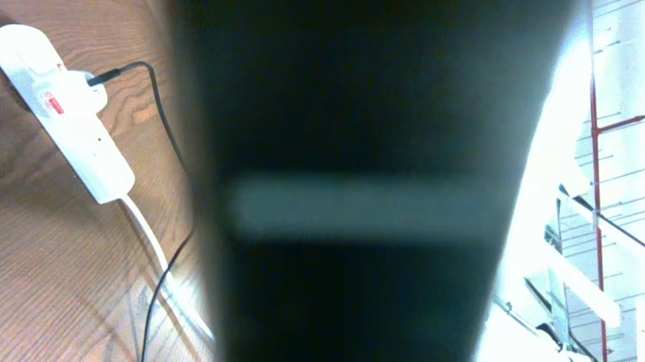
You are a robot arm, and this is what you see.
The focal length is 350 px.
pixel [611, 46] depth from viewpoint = 273.6 cm.
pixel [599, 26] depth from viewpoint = 272.2 cm.
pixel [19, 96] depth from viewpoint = 36.1 cm.
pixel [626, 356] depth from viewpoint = 339.5 cm.
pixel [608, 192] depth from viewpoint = 302.7 cm.
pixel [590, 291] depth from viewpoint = 331.1 cm.
